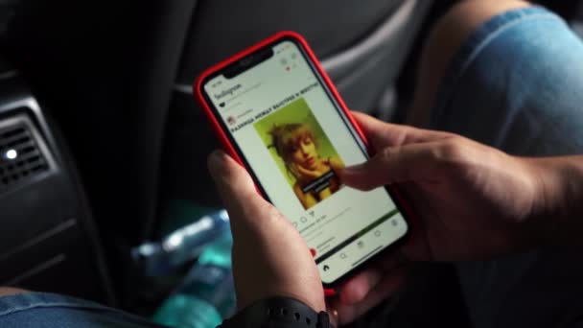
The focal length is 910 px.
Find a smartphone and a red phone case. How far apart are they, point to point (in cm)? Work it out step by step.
Smartphone: pixel (301, 151), depth ≈ 54.7 cm
Red phone case: pixel (329, 86), depth ≈ 55.7 cm
Gap in the image plane ≈ 4.3 cm
Depth gap = 55.7 - 54.7 = 1.0 cm
Straight-line distance = √(gap in the image plane² + depth gap²) = √(4.3² + 1.0²) = 4.4 cm
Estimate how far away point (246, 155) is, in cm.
53.4
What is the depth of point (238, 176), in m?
0.504
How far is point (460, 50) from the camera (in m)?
0.566
